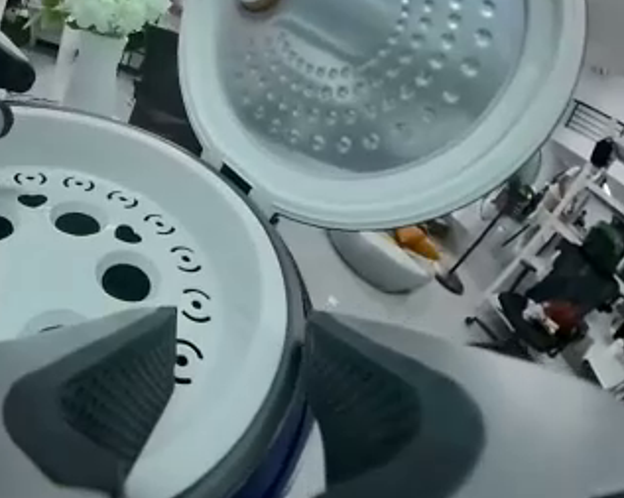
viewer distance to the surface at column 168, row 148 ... 17cm.
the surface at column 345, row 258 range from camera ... 218cm.
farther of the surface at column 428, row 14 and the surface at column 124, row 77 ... The surface at column 124, row 77.
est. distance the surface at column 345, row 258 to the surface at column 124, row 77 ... 323cm.
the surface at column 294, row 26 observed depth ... 16cm.
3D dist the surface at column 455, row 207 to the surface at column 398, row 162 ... 4cm.
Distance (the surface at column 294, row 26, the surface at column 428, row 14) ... 8cm.
